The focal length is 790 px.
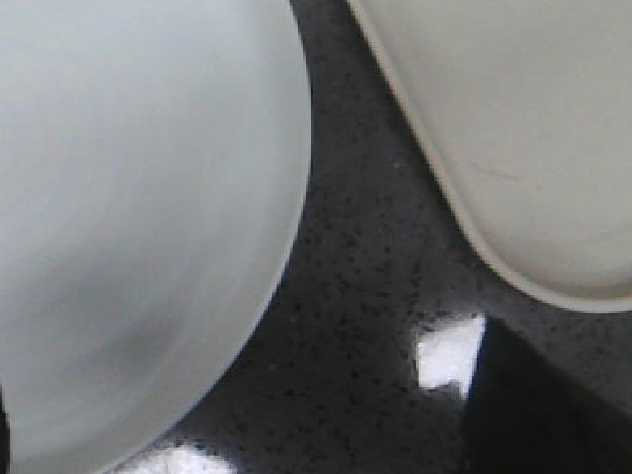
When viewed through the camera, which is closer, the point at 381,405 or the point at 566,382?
the point at 566,382

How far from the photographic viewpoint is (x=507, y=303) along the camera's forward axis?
0.203 metres

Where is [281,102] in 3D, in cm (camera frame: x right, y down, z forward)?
(-0.9, -3.5, 20.4)

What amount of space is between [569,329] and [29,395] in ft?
0.444

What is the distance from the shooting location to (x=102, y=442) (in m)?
0.191

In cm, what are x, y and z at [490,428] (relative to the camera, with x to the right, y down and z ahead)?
(2.2, 2.4, 10.5)

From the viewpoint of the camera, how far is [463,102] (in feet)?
0.674

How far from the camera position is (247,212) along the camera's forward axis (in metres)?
0.202

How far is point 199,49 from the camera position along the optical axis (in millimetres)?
205

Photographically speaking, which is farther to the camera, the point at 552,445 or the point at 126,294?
the point at 126,294

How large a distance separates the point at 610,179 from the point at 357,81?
67mm

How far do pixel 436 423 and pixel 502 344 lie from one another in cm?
10.2

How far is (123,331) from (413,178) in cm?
8.4

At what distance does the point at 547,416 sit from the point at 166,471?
0.129 m

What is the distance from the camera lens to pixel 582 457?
0.086 metres

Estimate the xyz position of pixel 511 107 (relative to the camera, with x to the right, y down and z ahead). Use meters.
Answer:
(0.049, -0.033, 0.205)

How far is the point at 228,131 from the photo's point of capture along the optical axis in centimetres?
20.3

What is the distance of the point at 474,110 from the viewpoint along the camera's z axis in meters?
0.205

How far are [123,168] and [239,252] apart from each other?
37mm

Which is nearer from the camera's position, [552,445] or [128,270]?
[552,445]

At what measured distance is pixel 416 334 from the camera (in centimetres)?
20.2
